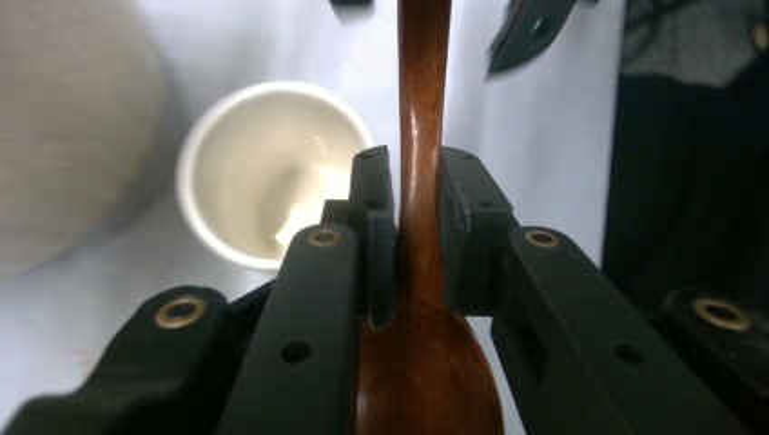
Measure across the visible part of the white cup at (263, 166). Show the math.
Real size ~ 6.2 cm
Endpoints: (197, 235), (334, 95)
Size in the image = sqrt((334 - 197)**2 + (235 - 95)**2) = 196 px
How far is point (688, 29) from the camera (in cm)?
98.2
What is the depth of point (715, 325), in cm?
6.1
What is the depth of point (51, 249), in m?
0.160
